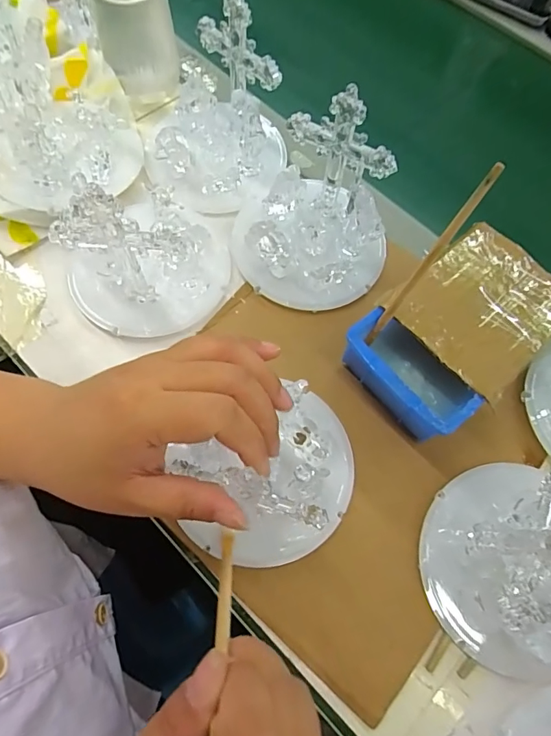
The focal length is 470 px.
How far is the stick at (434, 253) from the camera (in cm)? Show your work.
Edge pixels: (502, 163), (367, 342)
Actual span ≈ 14.0 cm
Apparent span = √((502 - 367)² + (342 - 163)²) = 224 px
Depth = focal length × actual span / apparent span = 470 × 14.0 / 224 = 29.4 cm
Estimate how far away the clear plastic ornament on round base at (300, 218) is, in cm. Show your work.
Edge pixels: (357, 87), (251, 287)
Actual span ≈ 17.1 cm
Apparent span = √((357 - 251)² + (287 - 87)²) = 226 px
Depth = focal length × actual span / apparent span = 470 × 17.1 / 226 = 35.6 cm
